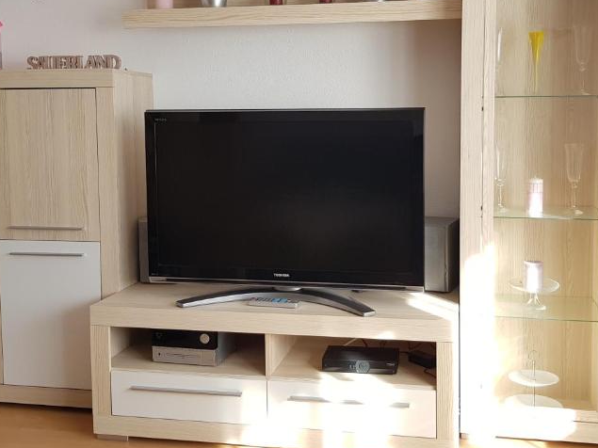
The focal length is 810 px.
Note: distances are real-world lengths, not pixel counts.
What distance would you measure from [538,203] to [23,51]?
2256 mm

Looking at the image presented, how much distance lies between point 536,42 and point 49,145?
1839mm

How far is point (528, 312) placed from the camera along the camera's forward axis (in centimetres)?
289

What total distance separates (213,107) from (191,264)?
0.71 m

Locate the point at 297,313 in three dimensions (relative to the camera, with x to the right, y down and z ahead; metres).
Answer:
(-0.01, 0.31, 2.84)

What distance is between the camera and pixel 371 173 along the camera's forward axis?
9.43 ft

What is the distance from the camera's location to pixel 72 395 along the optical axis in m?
3.26

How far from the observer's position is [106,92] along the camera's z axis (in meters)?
3.04

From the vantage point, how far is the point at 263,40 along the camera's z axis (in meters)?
3.30

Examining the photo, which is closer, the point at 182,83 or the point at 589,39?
the point at 589,39

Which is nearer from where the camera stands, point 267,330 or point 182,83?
point 267,330

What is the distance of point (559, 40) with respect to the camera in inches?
111

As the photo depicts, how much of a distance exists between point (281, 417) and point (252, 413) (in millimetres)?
103

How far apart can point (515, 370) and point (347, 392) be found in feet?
2.25

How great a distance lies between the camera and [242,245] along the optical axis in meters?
3.05

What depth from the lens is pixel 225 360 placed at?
306 cm

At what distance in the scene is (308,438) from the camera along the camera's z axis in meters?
2.85

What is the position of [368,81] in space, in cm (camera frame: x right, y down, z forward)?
(28, -57, 321)

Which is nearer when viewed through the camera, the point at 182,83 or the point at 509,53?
the point at 509,53

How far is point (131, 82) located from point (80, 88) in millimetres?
220

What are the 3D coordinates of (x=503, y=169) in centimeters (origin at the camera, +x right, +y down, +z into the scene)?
(75, -20, 295)
